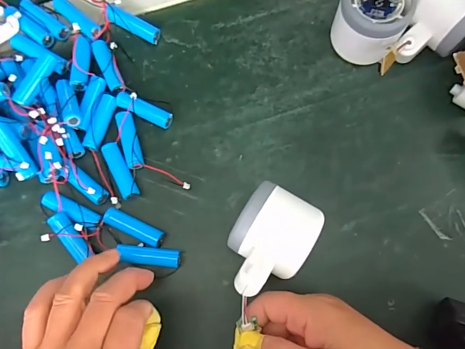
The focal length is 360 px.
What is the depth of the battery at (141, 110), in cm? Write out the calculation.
Opposite edges: (116, 94), (171, 123)
Actual size ≈ 5.4 cm
Size in the image = √((171 - 116)² + (123 - 94)²) = 62 px
Depth = focal length × actual size / size in the image = 360 × 5.4 / 62 = 31.4 cm
